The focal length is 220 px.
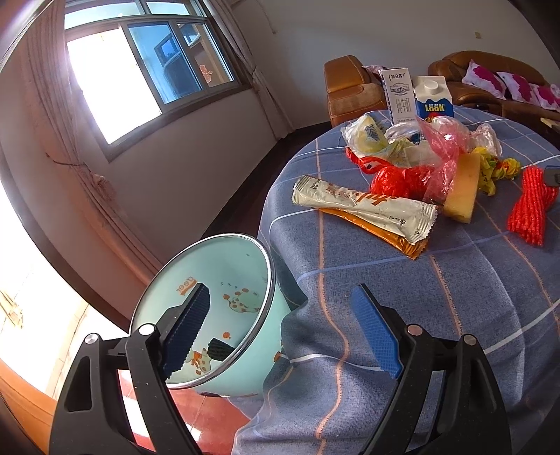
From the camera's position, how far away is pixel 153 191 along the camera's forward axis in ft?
3.56

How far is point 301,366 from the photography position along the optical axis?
161mm

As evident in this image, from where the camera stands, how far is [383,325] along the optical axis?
0.245ft

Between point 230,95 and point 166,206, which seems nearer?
point 166,206

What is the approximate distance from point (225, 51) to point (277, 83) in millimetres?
763

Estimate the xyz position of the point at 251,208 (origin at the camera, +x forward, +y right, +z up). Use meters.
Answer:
(1.692, -0.229, 0.168)

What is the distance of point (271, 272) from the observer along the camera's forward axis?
21.3 cm

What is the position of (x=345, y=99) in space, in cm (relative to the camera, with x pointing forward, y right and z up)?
(101.2, 36.7, 72.9)

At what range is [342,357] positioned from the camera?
0.14m

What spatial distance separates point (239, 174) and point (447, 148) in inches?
71.53

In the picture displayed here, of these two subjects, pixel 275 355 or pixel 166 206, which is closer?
pixel 275 355

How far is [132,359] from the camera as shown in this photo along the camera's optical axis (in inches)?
1.90

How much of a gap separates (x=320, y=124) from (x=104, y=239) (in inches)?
101.65

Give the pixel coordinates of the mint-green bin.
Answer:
(210, 315)

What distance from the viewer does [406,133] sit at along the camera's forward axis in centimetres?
23.6

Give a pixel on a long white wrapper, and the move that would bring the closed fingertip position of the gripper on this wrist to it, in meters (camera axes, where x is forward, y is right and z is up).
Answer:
(364, 207), offset (0.050, 0.074, 0.055)

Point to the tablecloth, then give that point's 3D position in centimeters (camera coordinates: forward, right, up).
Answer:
(455, 298), at (10.4, 11.8, -4.6)

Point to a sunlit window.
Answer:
(151, 74)

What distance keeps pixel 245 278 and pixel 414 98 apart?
0.45 meters

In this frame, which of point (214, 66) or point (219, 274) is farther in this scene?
point (214, 66)

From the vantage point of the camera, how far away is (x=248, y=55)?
1.82 m
